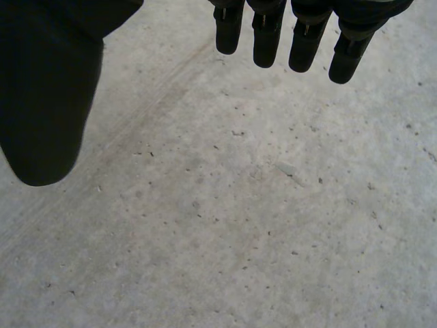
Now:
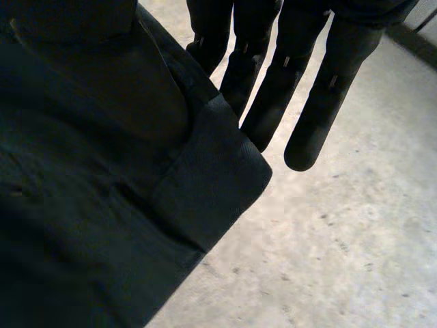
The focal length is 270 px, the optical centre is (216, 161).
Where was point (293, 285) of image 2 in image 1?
[383, 196]
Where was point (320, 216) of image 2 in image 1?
[407, 128]
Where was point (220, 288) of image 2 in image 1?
[309, 198]
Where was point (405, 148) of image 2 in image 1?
out of view
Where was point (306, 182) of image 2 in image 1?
[390, 93]
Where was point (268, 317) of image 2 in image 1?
[359, 224]
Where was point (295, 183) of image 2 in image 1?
[377, 94]
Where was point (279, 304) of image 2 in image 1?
[369, 213]
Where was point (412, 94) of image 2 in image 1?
out of view
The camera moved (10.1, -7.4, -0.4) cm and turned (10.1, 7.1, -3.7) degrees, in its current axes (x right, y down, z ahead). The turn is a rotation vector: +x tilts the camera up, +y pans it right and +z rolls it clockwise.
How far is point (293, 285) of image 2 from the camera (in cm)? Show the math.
Match in image 1: (383, 196)
Lens distortion: small
With the camera's turn undone = (383, 196) rotated by (-10.1, -7.1, 3.7) degrees = (342, 252)
Shift in x = 342 - 293 = 49 px
Pixels from centre = 342 - 216 = 126 px
Depth = (focal length × move right - pixels from centre × move ahead) / shift = (270 × 10.1 - 126 × (-0.4)) / 49 = (2727 - (-50.4)) / 49 = 2777.4 / 49 = 56.7 cm
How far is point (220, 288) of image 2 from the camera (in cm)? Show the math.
Match in image 1: (309, 198)
Lens distortion: small
With the camera's turn undone = (309, 198) rotated by (-10.1, -7.1, 3.7) degrees = (272, 251)
Shift in x = 272 - 220 = 52 px
Pixels from centre = 272 - 216 = 56 px
Depth = (focal length × move right - pixels from centre × move ahead) / shift = (270 × 10.1 - 56 × (-0.4)) / 52 = (2727 - (-22.4)) / 52 = 2749.4 / 52 = 52.9 cm
